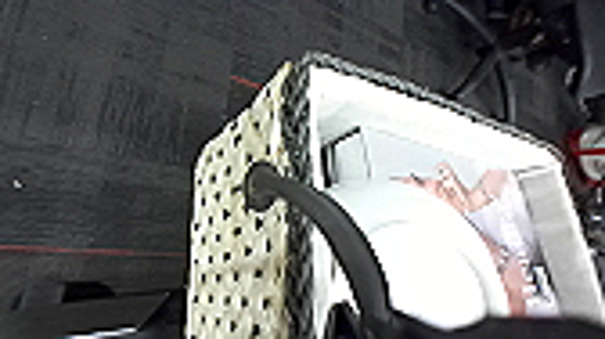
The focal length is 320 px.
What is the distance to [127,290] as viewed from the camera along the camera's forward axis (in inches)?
25.47

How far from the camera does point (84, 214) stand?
61.9cm

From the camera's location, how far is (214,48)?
31.34 inches

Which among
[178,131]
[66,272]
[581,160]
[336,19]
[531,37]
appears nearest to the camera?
[66,272]

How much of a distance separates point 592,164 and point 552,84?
1.732ft

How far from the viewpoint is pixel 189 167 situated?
73.7 cm

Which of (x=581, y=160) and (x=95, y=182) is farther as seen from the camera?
(x=581, y=160)

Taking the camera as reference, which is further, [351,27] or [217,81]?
[351,27]

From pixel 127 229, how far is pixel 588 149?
7.869 feet

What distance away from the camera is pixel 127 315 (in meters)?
0.450

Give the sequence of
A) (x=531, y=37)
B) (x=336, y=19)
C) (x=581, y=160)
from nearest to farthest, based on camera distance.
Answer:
1. (x=336, y=19)
2. (x=531, y=37)
3. (x=581, y=160)

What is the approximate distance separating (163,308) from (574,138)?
2415 mm

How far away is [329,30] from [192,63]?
46.9 centimetres

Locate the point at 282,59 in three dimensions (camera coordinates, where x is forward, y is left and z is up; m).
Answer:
(0.905, 0.044, 0.334)

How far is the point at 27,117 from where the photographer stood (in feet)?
1.916

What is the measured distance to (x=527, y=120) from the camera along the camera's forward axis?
1.738 meters

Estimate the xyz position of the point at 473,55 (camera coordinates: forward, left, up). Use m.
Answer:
(1.476, -0.806, 0.564)

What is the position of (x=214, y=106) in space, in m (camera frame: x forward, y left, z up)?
(0.783, 0.204, 0.175)

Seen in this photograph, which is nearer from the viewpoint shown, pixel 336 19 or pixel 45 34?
pixel 45 34

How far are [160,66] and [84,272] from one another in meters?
0.454

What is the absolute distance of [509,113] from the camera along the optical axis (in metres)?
1.410

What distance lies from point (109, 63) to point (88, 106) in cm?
10.4

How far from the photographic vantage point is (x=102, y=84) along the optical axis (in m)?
0.657
